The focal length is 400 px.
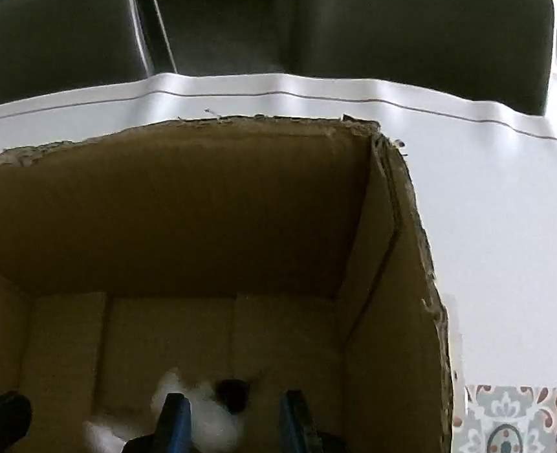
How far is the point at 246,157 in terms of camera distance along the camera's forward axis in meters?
0.142

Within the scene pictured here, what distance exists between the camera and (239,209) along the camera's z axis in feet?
0.553

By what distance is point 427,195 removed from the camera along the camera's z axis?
0.310m

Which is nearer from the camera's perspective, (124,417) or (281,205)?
(281,205)

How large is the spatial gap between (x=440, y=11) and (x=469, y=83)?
11.0 centimetres

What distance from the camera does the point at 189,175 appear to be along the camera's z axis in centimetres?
15.0

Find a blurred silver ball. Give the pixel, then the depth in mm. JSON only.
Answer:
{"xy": [104, 436], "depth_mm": 201}

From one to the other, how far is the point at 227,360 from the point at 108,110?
305 millimetres

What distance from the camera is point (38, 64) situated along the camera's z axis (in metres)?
0.442

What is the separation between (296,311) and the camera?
0.244 metres

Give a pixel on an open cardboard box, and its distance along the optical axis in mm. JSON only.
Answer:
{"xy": [227, 123], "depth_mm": 136}

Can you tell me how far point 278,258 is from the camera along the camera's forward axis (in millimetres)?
206

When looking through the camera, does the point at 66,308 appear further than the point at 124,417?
Yes

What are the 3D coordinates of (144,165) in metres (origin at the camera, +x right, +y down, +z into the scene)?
(-0.050, -0.024, 0.144)

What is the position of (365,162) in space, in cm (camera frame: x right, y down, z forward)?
(3.2, -2.4, 14.3)

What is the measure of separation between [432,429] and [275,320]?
163 millimetres

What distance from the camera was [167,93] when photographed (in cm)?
39.4

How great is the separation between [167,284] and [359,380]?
5.04 inches

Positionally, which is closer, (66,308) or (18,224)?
(18,224)
